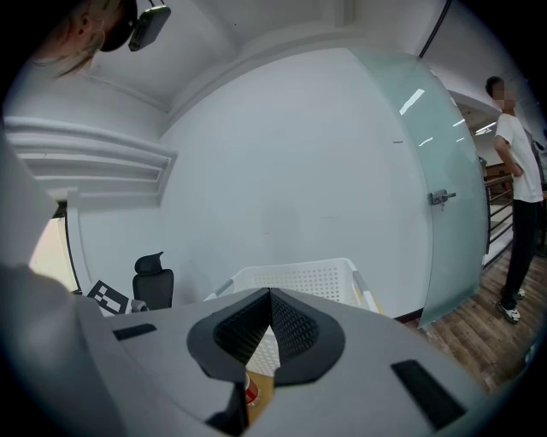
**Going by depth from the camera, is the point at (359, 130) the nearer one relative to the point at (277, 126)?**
Yes

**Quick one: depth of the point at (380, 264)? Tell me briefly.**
Roughly 67.8 cm from the viewpoint.

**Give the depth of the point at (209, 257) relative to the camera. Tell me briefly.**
Roughly 110.0 cm from the viewpoint.

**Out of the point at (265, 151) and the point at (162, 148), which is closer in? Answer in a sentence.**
The nearer one is the point at (265, 151).

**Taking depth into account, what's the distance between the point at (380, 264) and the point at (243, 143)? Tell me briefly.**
approx 130.2 cm

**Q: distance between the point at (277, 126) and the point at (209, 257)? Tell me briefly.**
Looks like 122.0 cm.

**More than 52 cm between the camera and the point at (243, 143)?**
Yes

